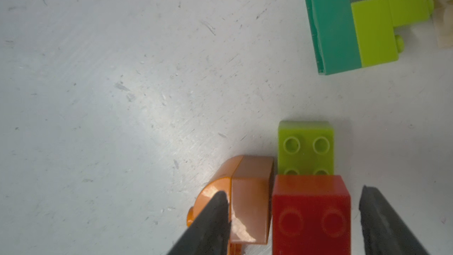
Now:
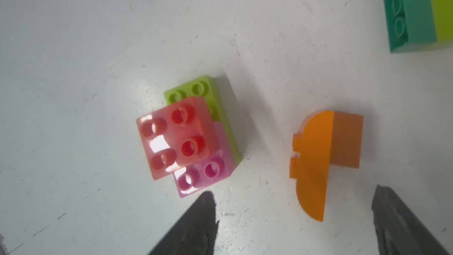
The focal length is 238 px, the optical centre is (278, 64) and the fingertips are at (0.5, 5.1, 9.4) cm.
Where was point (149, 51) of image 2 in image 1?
[19, 109]
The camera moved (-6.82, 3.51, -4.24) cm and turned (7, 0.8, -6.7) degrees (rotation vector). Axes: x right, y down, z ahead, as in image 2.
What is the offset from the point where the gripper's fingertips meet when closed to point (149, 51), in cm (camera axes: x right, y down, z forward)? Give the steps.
Same point in image 1: (19, 109)
Lens distortion: small
Without the rotation = (19, 109) rotated by (-7, -0.8, 6.7) degrees = (0, 108)
Disparity in x = 0 - 149 = -149 px
Pixels from centre = 0 - 278 = -278 px
Depth = (focal length × move right - pixels from centre × move ahead) / disparity = (238 × (-6.82) - (-278) × (-4.24)) / (-149) = (-1623.16 - 1178.72) / (-149) = -2801.88 / (-149) = 18.8 cm
Right of the camera = (x - centre x) × depth / focal length = (149 - 278) × 18.8 / 238 = -10.2 cm
Down from the camera = (y - centre y) × depth / focal length = (51 - 64) × 18.8 / 238 = -1.0 cm
Offset = (right, down, depth) - fingertips = (-10.2, -1.0, 18.8) - (0.5, 5.1, 9.4) = (-10.7, -6.1, 9.4) cm
Would closing now pinch that exact spot? no
